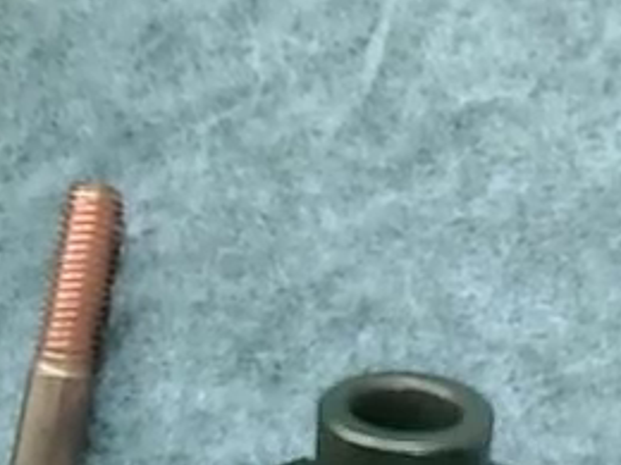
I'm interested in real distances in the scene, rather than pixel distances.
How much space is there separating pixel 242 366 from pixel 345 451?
67 millimetres

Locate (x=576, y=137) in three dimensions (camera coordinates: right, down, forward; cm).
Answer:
(3.8, -1.4, 15.3)

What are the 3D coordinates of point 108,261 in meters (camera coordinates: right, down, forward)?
(-0.032, 0.005, 0.178)

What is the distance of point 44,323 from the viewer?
6.98 inches

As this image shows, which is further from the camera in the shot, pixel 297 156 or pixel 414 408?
pixel 297 156

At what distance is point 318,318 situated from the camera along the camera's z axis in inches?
6.54

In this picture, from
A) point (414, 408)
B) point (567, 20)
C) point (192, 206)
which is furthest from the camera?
point (192, 206)

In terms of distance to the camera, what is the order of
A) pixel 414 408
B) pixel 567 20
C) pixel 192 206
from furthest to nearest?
pixel 192 206 → pixel 567 20 → pixel 414 408

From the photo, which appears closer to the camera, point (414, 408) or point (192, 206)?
point (414, 408)

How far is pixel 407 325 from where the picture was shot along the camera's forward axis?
0.527ft

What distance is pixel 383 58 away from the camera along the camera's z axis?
0.17m

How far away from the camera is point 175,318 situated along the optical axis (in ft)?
0.58

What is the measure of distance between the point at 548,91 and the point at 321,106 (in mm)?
36

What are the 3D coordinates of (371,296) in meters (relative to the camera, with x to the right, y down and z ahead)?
(0.009, 0.010, 0.163)

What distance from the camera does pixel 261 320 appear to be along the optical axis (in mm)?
170

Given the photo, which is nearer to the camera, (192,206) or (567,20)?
(567,20)

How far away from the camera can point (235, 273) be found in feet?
0.57

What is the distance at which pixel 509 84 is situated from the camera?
157 millimetres

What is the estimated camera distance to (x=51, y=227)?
187 millimetres

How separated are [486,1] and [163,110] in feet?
0.18

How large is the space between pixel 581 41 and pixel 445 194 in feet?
0.10

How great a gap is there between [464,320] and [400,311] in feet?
0.03
